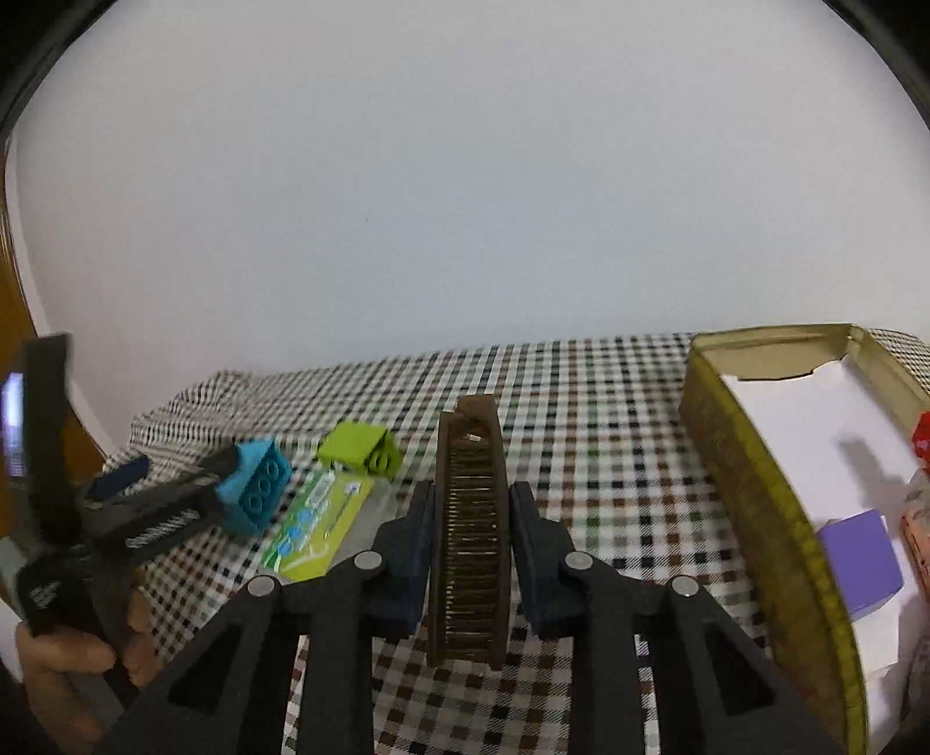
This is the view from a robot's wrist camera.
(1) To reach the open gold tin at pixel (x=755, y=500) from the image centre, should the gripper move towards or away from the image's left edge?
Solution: Away from
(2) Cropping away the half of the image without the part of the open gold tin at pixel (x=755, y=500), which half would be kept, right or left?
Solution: Right
